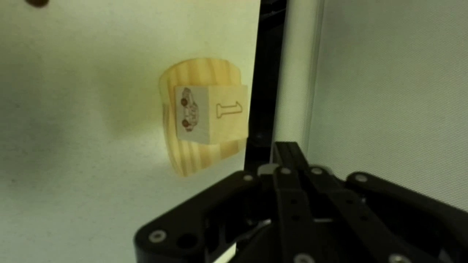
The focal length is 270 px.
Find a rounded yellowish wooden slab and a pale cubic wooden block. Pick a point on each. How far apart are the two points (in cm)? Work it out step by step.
Rounded yellowish wooden slab: pixel (201, 72), depth ≈ 16.9 cm
Pale cubic wooden block: pixel (211, 115), depth ≈ 13.9 cm
Gap in the image plane ≈ 3.1 cm
Depth gap = 16.9 - 13.9 = 3.0 cm
Straight-line distance = √(gap in the image plane² + depth gap²) = √(3.1² + 3.0²) = 4.3 cm
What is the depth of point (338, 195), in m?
0.100
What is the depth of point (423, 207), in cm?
10.0
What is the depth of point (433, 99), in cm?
20.2
